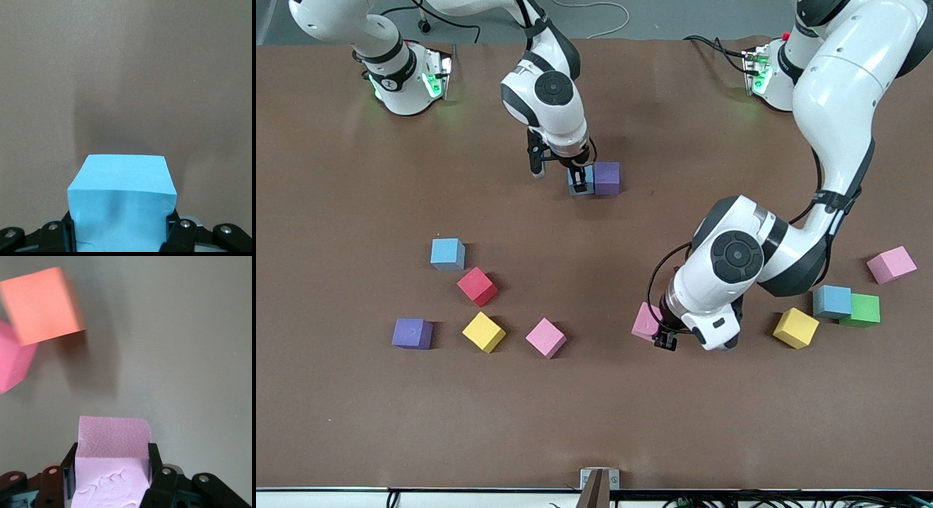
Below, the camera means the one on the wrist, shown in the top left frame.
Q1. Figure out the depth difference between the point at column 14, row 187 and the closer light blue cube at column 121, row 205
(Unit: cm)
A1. 6.3

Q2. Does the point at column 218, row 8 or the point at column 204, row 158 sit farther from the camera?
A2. point at column 204, row 158

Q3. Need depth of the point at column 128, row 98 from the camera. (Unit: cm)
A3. 16.6

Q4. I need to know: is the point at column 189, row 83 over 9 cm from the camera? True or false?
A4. true

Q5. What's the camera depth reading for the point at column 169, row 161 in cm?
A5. 17.6

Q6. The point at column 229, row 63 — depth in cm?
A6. 15.8

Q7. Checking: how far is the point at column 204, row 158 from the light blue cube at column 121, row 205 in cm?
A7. 8.8

